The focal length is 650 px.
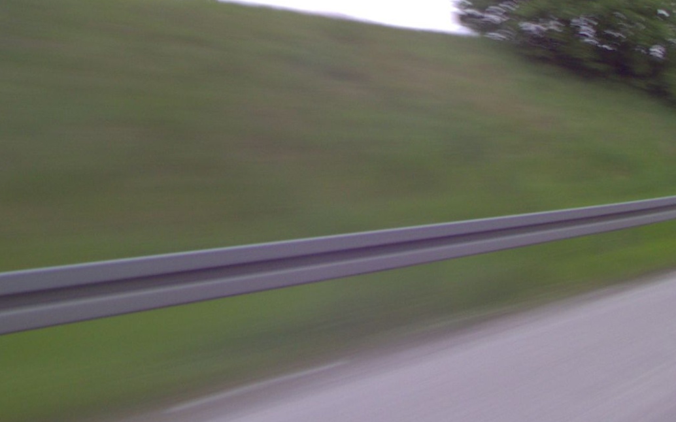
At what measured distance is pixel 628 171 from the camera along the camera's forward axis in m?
15.6

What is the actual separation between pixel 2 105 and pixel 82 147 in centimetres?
121

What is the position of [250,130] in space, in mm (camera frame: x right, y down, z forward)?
(-1381, -1209, 10119)

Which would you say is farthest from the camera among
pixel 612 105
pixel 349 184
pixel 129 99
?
pixel 612 105

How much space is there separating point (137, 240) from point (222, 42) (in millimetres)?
7081

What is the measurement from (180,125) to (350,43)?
867 centimetres

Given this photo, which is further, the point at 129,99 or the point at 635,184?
the point at 635,184

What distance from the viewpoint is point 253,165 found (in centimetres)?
973

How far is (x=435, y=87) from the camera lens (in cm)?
1624

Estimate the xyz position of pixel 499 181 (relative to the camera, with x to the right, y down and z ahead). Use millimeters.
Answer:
(3085, -546, 12370)

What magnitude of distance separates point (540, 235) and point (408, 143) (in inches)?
216

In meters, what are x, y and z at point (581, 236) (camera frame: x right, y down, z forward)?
(2.95, 0.29, 7.89)

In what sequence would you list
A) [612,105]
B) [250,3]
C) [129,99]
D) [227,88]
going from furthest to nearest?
[612,105] → [250,3] → [227,88] → [129,99]

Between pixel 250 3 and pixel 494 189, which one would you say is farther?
pixel 250 3

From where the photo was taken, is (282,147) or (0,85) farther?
(282,147)

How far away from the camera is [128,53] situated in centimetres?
1108

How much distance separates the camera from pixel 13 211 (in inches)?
283

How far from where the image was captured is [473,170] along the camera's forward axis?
12.1m

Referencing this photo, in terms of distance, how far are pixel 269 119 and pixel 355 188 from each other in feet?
5.63

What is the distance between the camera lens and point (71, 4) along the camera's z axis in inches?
495

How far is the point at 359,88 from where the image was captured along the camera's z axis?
1413 cm

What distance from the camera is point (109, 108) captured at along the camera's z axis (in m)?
9.07

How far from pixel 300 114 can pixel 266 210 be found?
3191mm
